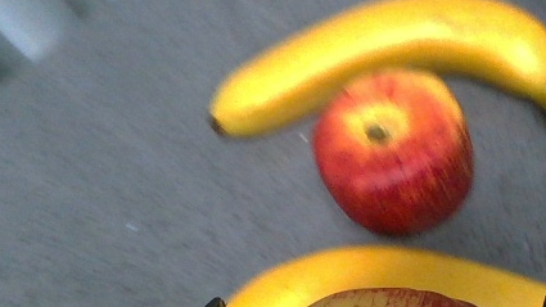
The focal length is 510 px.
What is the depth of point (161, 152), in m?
0.313
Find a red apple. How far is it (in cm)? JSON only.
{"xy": [392, 139], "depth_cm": 20.3}
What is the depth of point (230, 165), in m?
0.295
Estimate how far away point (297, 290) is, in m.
0.210
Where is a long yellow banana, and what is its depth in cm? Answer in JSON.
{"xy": [443, 30], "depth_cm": 25.5}
